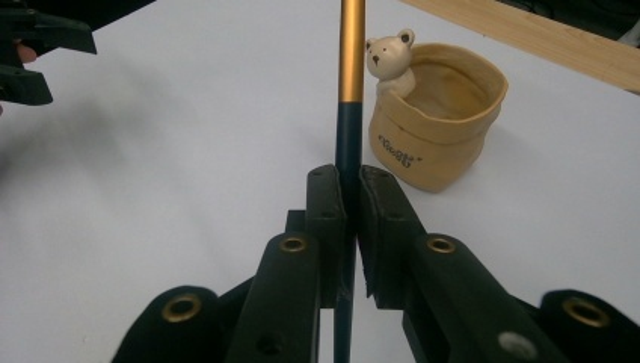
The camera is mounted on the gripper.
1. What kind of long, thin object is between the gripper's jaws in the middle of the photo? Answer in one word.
Rod
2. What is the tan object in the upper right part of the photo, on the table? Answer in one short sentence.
It is a tan pot with a small bear figure on its rim.
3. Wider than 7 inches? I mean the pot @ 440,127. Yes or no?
No
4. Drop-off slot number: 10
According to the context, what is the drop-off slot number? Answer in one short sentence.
The drop-off slot number is 10.
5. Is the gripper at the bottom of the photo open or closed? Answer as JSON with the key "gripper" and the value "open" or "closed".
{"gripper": "closed"}
